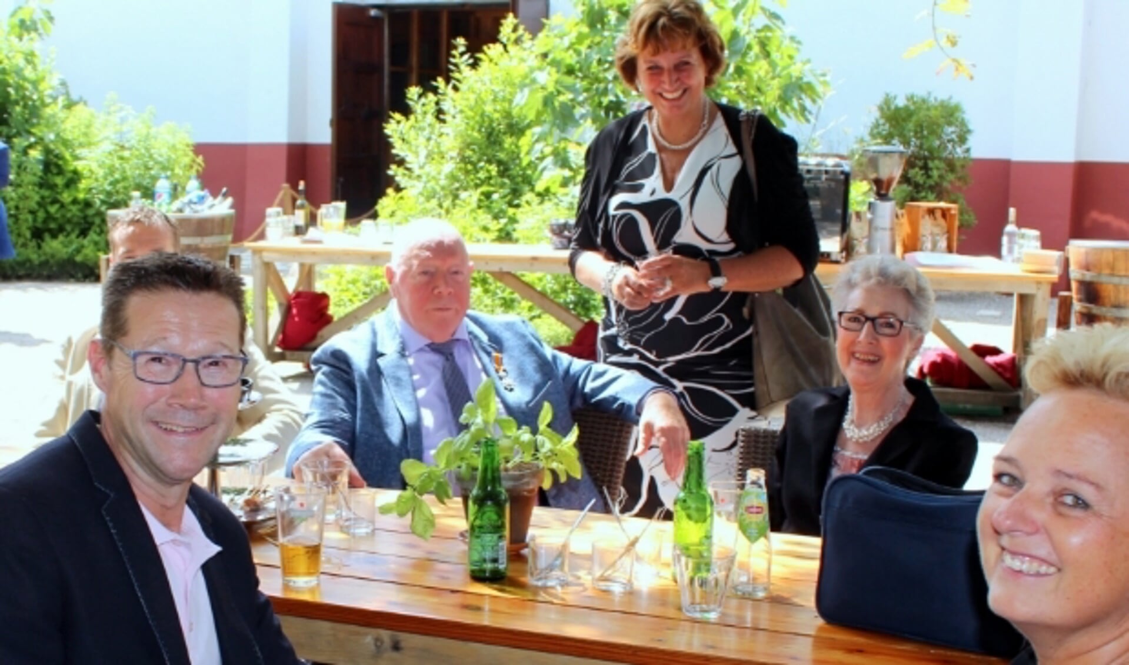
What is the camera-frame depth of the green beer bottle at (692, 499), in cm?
252.0
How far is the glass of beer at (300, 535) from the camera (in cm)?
240.8
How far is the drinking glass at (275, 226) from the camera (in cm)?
780.1
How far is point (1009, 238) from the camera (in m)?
7.051
